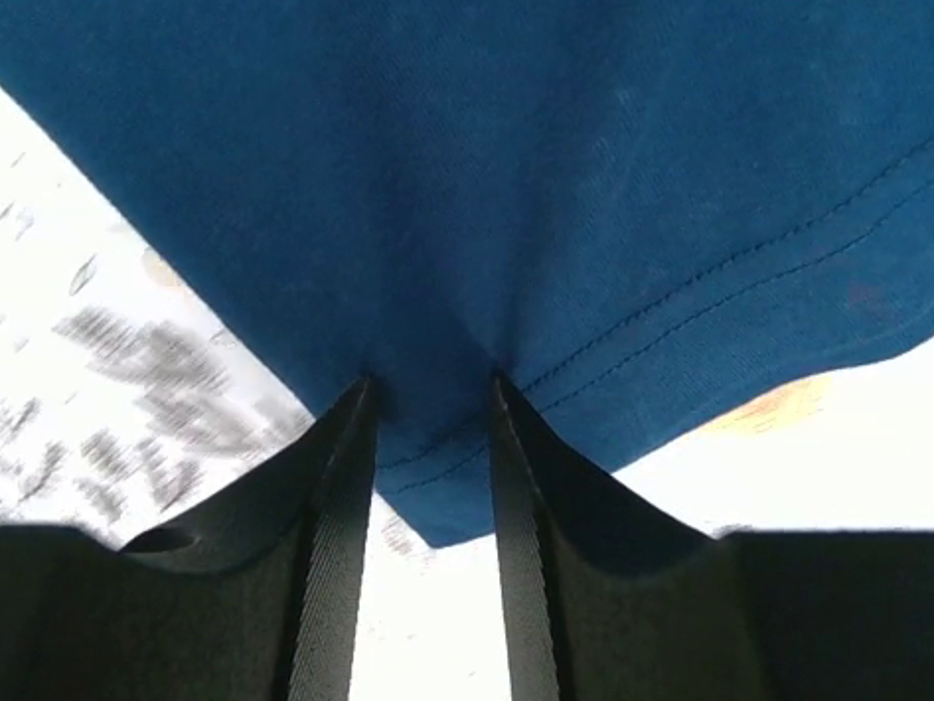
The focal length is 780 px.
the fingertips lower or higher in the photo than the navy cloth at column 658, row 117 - lower
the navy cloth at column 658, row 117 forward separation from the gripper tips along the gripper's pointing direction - 1.6cm
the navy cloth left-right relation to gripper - right
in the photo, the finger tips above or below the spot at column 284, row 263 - below
